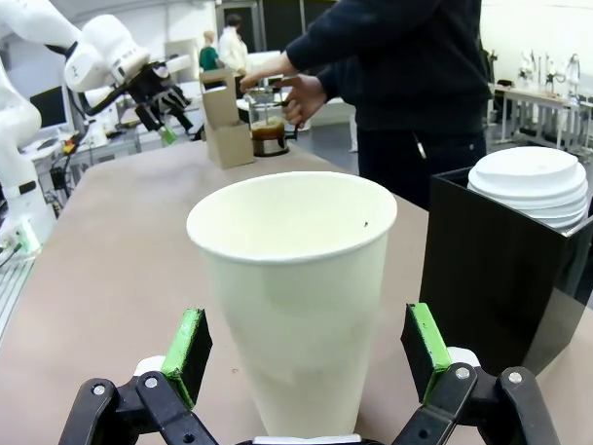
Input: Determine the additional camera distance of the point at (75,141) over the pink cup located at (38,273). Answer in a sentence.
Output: I don't see the pink cup anywhere in the frame.
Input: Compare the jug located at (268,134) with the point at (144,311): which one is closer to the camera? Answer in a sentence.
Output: The point at (144,311) is nearer the lens.
